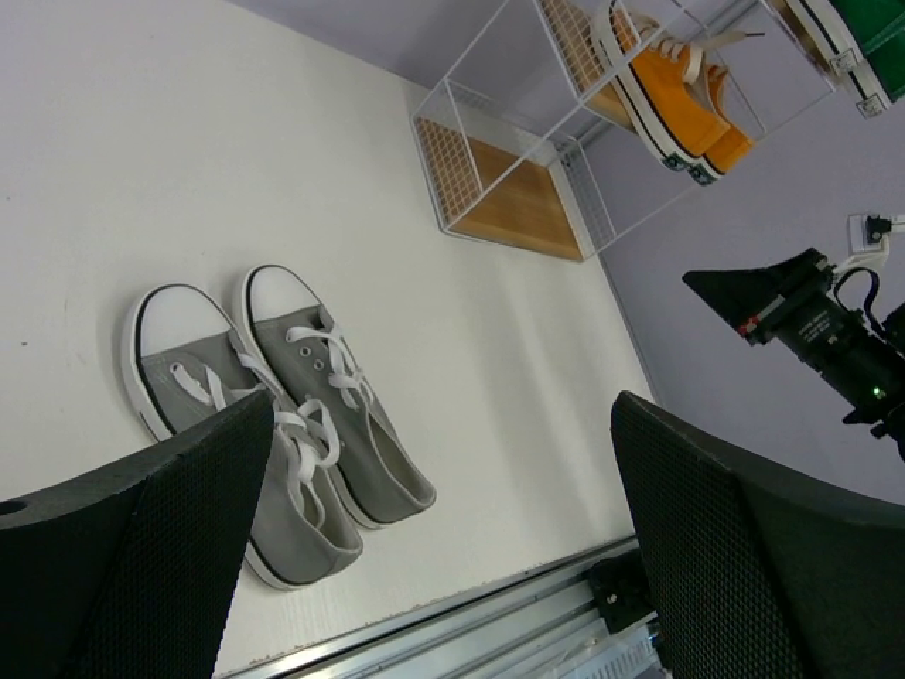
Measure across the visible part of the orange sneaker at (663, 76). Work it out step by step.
Physical span ≈ 9.1 cm
Endpoints: (621, 98), (703, 56)
Span in the image = √((703 − 621)² + (98 − 56)²) = 92 px
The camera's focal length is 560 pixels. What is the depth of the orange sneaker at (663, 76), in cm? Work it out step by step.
Distance from the camera = focal length × physical span / span in the image = 560 × 9.1 / 92 = 55.4 cm
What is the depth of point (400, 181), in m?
0.712
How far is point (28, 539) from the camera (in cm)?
6.2
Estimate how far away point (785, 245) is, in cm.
84.3
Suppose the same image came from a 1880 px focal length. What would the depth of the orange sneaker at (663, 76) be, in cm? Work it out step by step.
Distance from the camera = focal length × physical span / span in the image = 1880 × 9.1 / 92 = 186.0 cm
